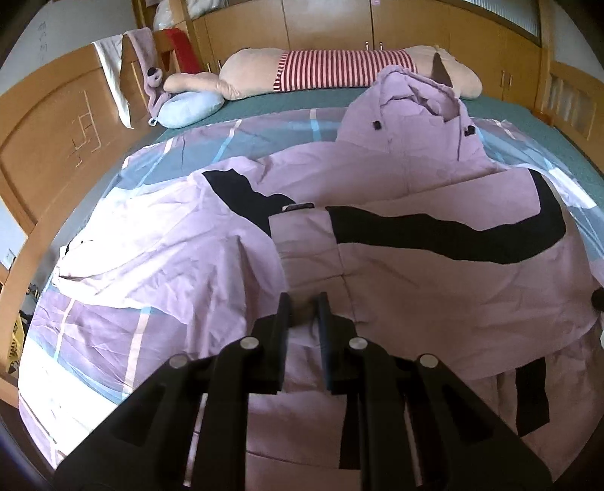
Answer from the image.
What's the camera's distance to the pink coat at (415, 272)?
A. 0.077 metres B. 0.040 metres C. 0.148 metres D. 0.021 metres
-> C
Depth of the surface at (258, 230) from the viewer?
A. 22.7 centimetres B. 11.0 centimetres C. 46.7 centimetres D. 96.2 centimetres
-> A
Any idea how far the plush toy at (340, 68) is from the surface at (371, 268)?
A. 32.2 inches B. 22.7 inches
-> A
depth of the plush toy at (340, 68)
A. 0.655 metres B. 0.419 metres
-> A
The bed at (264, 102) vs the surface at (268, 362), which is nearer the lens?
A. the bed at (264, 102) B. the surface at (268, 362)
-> B
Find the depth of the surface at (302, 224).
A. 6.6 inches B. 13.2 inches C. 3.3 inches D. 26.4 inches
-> A
